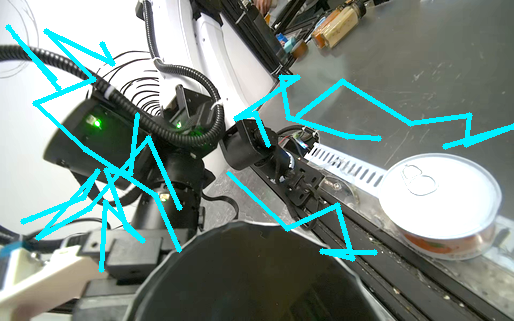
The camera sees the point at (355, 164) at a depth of 289 millimeters.
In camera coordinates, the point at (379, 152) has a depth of 271 millimeters.
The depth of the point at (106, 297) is 107 millimeters.
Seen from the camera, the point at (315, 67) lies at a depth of 516 millimeters.
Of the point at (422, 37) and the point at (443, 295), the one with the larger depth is the point at (422, 37).
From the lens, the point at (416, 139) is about 246 millimeters away.
